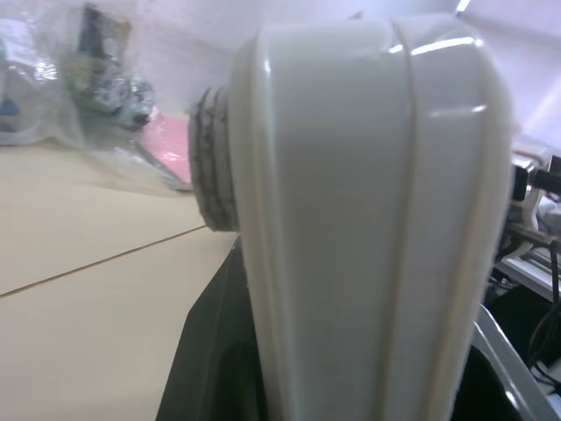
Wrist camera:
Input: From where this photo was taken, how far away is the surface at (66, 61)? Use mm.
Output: The depth of the surface at (66, 61) is 457 mm.
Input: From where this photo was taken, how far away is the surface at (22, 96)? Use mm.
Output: The depth of the surface at (22, 96) is 447 mm.
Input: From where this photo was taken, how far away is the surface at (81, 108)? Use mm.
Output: The depth of the surface at (81, 108) is 506 mm.
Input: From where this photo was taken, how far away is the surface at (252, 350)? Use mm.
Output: The depth of the surface at (252, 350) is 60 mm.
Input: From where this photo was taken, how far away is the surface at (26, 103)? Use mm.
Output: The depth of the surface at (26, 103) is 453 mm.
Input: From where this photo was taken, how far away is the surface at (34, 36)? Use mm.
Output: The depth of the surface at (34, 36) is 422 mm.
